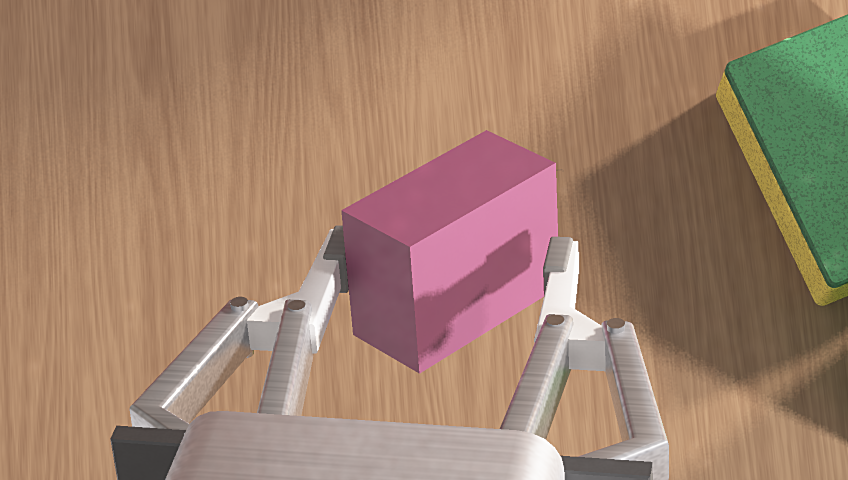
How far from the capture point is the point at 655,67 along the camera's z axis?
3.219 ft

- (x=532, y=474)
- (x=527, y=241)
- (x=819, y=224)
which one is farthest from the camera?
(x=819, y=224)

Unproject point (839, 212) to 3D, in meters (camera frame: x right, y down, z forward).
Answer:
(0.165, -0.011, 0.927)

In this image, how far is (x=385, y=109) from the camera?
3.201ft

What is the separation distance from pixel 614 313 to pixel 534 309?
33 millimetres

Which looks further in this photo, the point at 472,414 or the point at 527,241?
the point at 472,414

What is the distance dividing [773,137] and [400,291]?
1.223 ft

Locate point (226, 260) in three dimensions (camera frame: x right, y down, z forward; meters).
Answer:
(-0.081, 0.008, 0.958)

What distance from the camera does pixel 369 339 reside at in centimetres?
61.8

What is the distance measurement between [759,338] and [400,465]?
465 mm

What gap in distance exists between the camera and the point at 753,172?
0.965 meters

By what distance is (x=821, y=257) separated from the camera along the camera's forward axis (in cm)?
92.2

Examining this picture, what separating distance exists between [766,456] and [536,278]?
0.335m

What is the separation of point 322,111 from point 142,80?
77 millimetres

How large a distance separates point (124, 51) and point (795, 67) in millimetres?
279

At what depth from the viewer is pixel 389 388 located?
0.943 meters

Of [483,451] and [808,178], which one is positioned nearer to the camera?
[483,451]

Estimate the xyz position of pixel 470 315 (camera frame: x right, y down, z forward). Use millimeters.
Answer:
(12, 20, 613)

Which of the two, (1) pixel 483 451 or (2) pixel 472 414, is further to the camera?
(2) pixel 472 414

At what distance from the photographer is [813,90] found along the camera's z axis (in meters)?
0.941

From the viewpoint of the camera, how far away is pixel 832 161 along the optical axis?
93.3 centimetres

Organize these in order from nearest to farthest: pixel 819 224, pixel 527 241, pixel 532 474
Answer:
pixel 532 474 < pixel 527 241 < pixel 819 224

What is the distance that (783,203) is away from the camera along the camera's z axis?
939 millimetres
